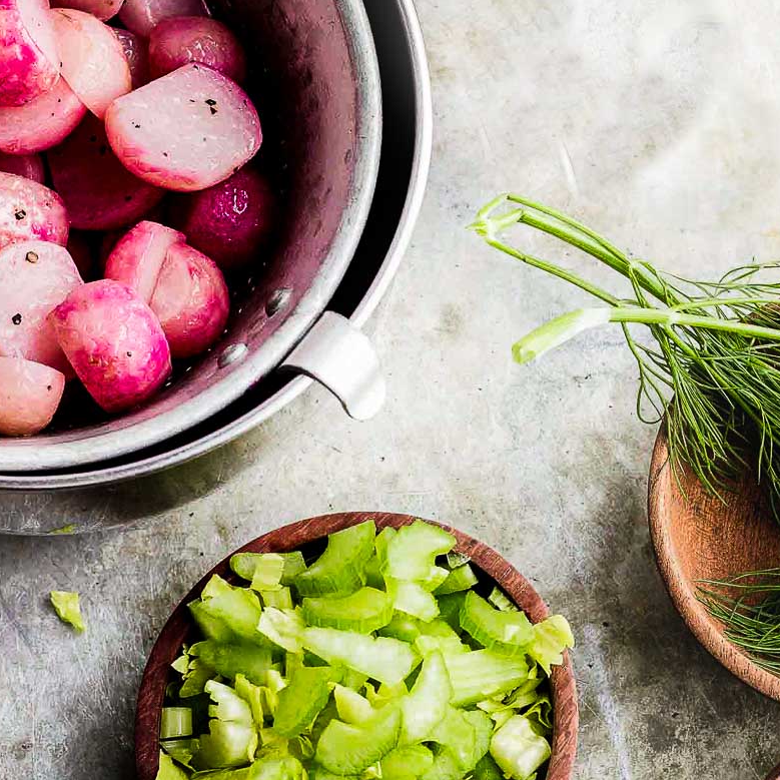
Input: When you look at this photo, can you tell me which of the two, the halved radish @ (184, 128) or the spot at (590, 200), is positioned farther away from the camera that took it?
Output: spot at (590, 200)
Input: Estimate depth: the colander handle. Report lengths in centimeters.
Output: 51
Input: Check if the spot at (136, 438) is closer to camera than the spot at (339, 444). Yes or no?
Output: yes
